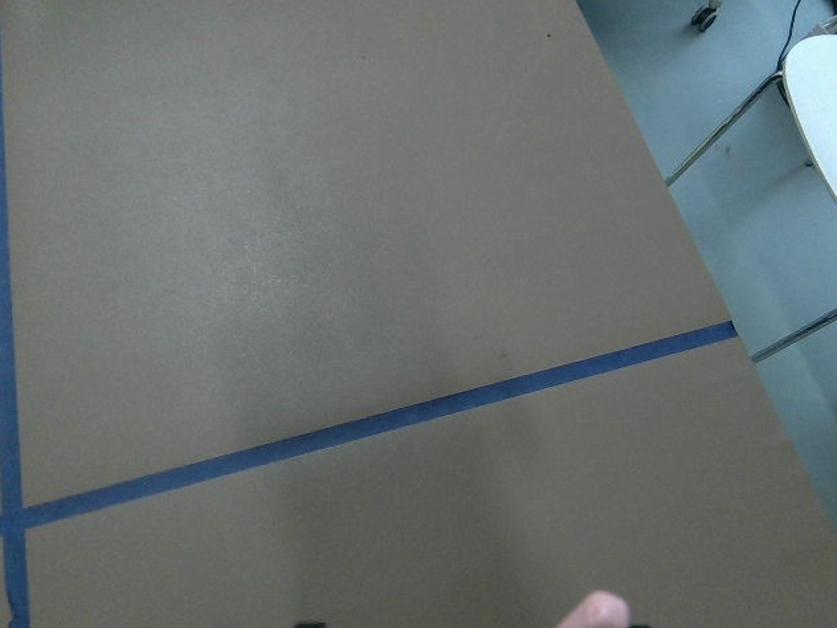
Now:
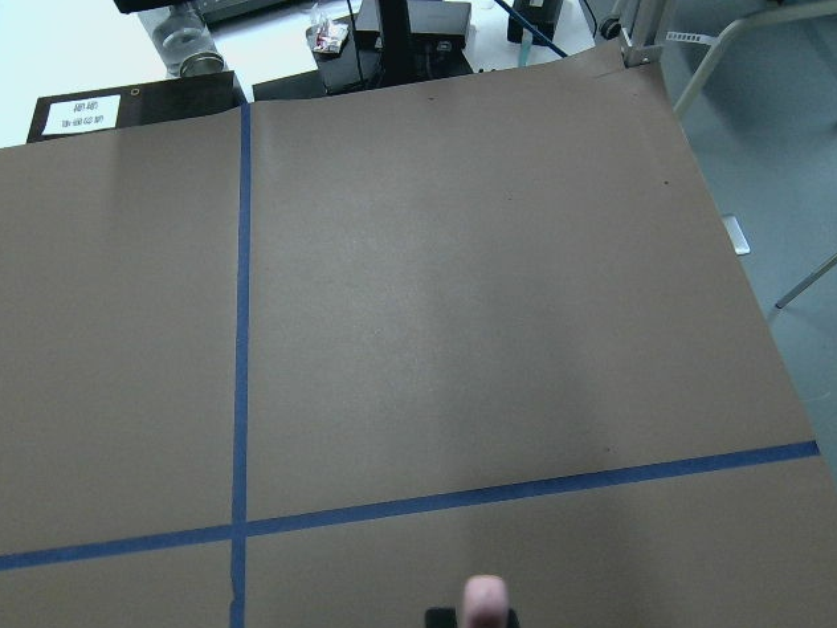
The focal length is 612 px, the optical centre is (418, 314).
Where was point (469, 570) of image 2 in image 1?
[343, 526]
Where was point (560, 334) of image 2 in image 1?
[438, 221]
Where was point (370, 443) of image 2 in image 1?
[198, 380]
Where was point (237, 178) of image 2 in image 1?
out of view
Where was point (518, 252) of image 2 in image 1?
[378, 122]
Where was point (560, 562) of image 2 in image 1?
[457, 499]
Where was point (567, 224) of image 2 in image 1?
[437, 87]
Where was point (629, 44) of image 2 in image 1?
out of view
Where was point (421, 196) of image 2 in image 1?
[247, 55]
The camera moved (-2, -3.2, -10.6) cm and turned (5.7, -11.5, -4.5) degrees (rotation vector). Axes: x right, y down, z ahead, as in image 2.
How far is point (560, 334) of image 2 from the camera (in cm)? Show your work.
In image 1: (438, 221)
Lens distortion: small
Without the rotation = (438, 221) rotated by (-5.7, 11.5, 4.5) degrees = (568, 288)
Disparity in y = 288 - 334 = -46 px
Pixels from centre = 288 - 314 = -26 px
Depth = (focal length * move down - pixels from centre * move ahead) / disparity = (612 * (-3.2) - (-26) * (-10.6)) / (-46) = (-1958.4 - 275.6) / (-46) = -2234 / (-46) = 48.6 cm
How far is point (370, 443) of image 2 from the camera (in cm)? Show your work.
In image 1: (198, 380)
Lens distortion: small
Without the rotation = (198, 380) rotated by (-5.7, 11.5, 4.5) degrees = (320, 425)
Disparity in x = 320 - 370 = -50 px
Pixels from centre = 320 - 418 = -98 px
Depth = (focal length * move right - pixels from centre * move ahead) / disparity = (612 * (-2) - (-98) * (-10.6)) / (-50) = (-1224 - 1038.8) / (-50) = -2262.8 / (-50) = 45.3 cm
